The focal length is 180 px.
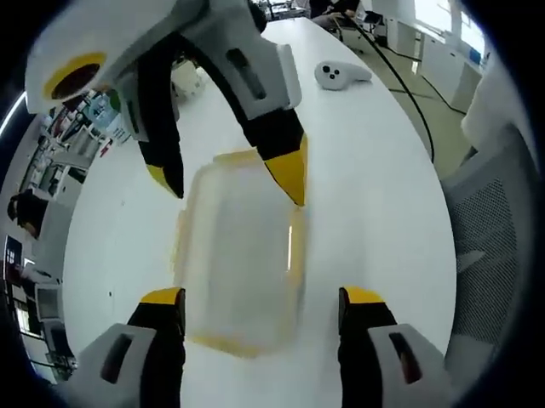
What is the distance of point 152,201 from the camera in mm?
285

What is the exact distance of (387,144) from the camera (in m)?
0.216

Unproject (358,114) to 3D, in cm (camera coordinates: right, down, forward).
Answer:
(15.3, -15.6, 25.1)

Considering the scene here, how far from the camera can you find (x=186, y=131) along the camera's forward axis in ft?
1.126

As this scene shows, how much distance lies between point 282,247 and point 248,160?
0.454 ft

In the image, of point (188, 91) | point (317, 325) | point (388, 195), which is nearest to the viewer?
point (317, 325)

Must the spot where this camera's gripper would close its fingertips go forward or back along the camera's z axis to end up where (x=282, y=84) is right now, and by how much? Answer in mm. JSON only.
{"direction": "back", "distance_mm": 65}

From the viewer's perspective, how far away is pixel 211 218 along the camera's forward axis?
0.776 feet

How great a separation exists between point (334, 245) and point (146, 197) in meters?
0.333

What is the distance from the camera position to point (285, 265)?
189 mm

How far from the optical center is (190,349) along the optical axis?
0.545 feet

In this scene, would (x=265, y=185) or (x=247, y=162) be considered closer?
(x=265, y=185)

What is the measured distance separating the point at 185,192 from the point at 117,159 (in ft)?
1.409

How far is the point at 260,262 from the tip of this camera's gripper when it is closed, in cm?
7.5

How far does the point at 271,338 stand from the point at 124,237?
325 millimetres

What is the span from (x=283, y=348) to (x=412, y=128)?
37.7 centimetres

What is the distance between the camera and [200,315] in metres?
0.185

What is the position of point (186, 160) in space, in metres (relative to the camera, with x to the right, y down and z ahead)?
(-0.153, -0.084, 0.301)

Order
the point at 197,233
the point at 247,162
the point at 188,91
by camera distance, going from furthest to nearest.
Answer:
the point at 188,91 → the point at 247,162 → the point at 197,233

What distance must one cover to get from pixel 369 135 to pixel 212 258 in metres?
0.284

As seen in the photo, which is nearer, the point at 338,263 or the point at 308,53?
the point at 338,263

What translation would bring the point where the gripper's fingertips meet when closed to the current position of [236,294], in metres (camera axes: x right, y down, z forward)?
(-0.035, 0.052, 0.064)

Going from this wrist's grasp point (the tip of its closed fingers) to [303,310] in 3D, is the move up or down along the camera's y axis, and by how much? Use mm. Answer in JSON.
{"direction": "down", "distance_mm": 60}

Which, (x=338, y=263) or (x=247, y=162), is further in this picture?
(x=247, y=162)

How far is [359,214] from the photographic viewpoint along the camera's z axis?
0.191 meters

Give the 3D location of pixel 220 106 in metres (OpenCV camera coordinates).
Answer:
(-0.107, -0.222, 0.349)

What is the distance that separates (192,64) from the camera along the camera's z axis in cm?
33.9
